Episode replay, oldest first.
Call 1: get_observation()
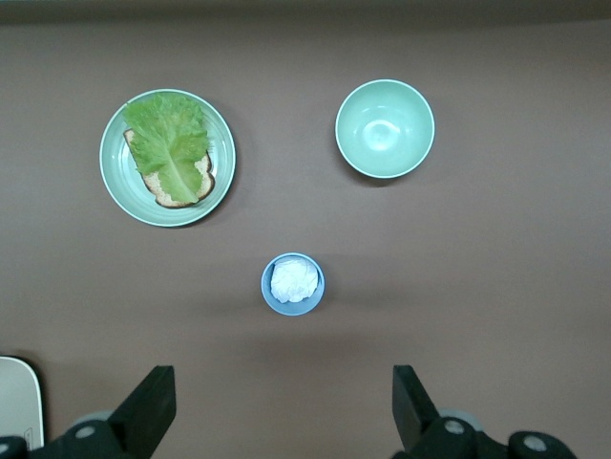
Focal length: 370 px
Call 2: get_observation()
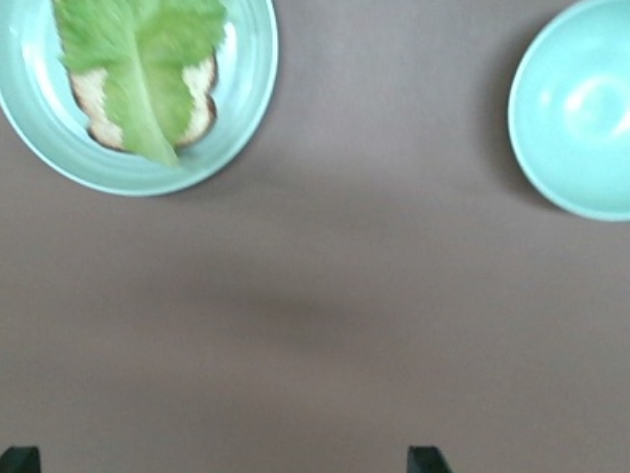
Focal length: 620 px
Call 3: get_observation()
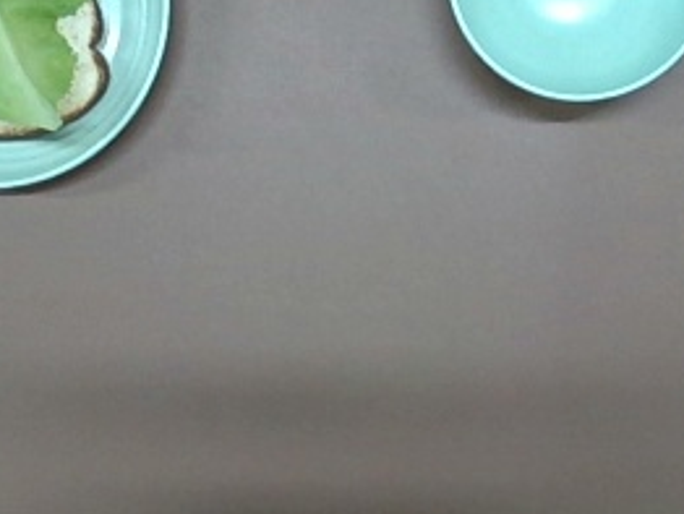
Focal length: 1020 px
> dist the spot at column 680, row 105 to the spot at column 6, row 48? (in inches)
14 inches
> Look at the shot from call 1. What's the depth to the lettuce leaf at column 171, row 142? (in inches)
21 inches
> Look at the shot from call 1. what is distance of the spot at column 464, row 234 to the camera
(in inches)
22 inches
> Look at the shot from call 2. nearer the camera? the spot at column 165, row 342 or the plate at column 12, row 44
the plate at column 12, row 44
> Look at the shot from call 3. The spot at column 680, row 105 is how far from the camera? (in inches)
22 inches
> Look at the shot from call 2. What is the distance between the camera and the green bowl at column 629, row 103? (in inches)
17 inches
